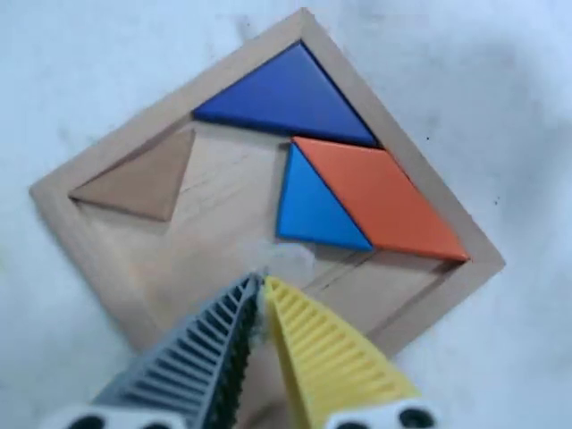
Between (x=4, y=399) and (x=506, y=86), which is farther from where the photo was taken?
(x=506, y=86)

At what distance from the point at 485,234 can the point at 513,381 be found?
0.05 m

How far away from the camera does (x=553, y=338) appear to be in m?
0.15

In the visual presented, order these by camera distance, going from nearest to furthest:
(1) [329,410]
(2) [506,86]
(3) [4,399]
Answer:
1. (1) [329,410]
2. (3) [4,399]
3. (2) [506,86]

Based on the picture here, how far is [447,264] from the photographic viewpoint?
14.7 centimetres

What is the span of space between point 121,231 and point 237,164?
0.158 feet

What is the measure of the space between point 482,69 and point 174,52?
122 millimetres

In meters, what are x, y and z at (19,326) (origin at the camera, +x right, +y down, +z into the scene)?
(-0.094, 0.039, 0.142)

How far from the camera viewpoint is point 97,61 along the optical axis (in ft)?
0.52

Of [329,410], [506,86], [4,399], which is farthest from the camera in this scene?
[506,86]

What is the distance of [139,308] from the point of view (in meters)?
0.14

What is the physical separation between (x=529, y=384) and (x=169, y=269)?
13.6 cm

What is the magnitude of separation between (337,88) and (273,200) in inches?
1.86

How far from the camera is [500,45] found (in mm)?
163

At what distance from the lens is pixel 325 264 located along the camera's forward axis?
0.15 metres

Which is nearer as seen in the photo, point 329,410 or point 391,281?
point 329,410

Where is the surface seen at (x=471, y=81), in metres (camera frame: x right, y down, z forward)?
(0.073, -0.053, 0.160)

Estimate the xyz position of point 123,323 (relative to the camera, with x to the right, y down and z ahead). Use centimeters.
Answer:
(-5.6, 3.8, 14.1)

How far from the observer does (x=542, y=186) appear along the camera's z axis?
15.5 centimetres

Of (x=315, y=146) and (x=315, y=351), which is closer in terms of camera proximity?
(x=315, y=351)

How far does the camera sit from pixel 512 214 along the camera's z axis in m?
0.15

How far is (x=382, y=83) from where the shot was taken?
159mm
